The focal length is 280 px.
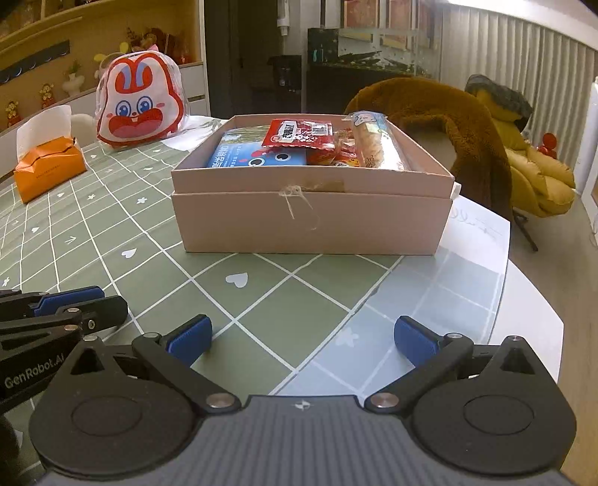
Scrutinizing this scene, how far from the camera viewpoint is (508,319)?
0.156 metres

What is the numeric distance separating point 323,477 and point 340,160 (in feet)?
0.776

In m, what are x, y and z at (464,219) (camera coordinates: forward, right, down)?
(0.255, 0.169, -0.034)

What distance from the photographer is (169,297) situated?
0.171 meters

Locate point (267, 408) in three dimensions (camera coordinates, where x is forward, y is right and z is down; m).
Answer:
(0.053, -0.007, 0.033)

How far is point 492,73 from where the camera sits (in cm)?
283.9

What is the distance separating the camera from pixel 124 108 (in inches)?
16.90

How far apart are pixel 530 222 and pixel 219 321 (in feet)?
8.216

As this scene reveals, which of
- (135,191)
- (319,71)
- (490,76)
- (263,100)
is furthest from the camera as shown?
(490,76)

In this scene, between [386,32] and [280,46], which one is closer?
[386,32]

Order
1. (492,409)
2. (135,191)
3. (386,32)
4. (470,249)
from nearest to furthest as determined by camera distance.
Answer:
(492,409)
(470,249)
(135,191)
(386,32)

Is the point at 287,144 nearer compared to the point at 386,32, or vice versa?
the point at 287,144

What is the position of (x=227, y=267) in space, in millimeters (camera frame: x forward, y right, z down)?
(195, -54, 11)

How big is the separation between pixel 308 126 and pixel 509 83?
15.160ft

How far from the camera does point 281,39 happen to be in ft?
6.323

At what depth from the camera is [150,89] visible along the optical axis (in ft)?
1.429

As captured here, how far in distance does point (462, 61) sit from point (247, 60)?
330.3 cm

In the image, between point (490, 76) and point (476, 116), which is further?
point (490, 76)

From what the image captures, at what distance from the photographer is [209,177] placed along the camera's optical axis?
174 mm

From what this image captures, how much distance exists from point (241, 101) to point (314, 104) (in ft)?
3.292

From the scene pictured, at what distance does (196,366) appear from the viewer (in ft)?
0.442

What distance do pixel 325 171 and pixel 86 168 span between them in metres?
0.513

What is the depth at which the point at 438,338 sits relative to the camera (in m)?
0.095
